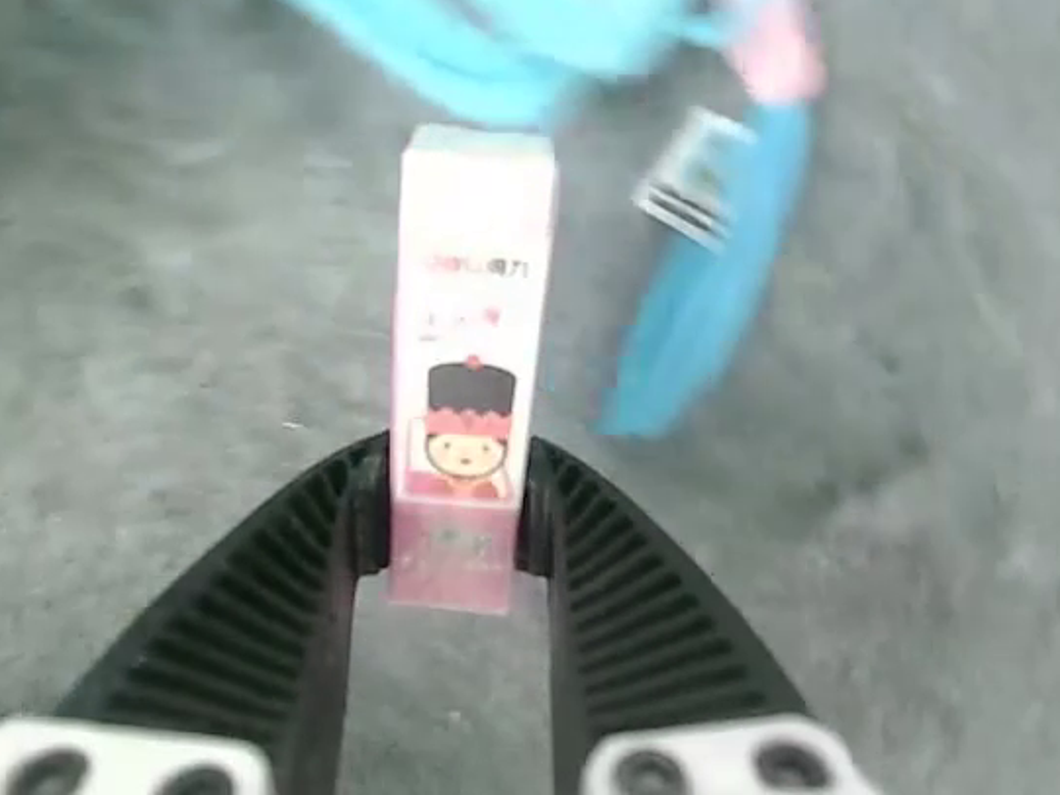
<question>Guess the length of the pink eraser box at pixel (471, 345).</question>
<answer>~6.6 centimeters</answer>
